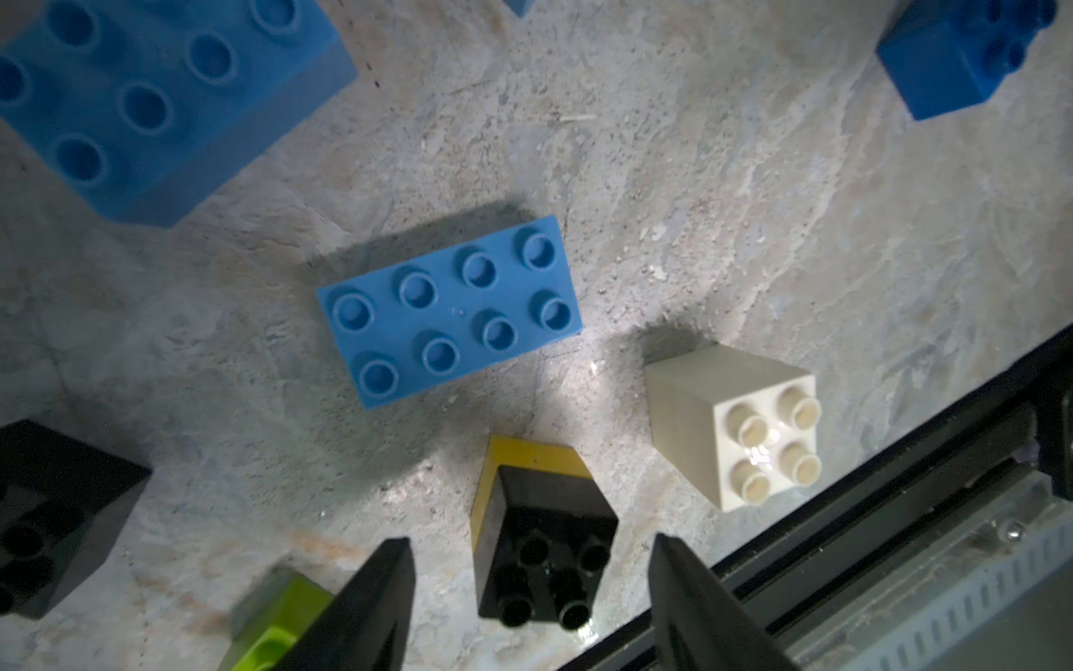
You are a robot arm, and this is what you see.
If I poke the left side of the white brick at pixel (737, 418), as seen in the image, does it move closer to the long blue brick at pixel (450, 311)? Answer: no
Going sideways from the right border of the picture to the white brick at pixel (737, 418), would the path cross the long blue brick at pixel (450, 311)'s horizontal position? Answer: no
